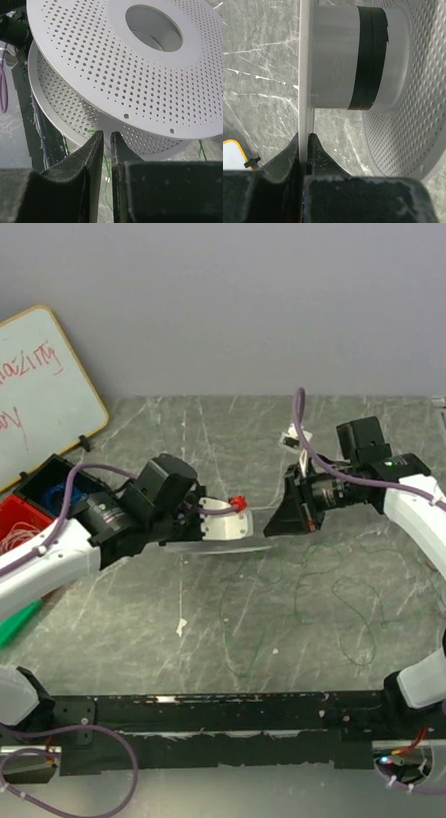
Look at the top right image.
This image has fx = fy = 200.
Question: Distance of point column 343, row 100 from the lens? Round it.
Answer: around 6 inches

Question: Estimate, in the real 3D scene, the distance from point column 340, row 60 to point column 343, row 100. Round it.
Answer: around 1 inch

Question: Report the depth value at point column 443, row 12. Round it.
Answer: around 4 inches

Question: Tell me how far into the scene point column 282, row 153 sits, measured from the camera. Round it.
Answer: around 4 inches

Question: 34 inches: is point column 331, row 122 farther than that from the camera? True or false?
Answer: false

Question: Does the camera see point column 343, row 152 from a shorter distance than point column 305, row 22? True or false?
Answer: false

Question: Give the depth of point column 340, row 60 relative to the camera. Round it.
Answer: around 5 inches

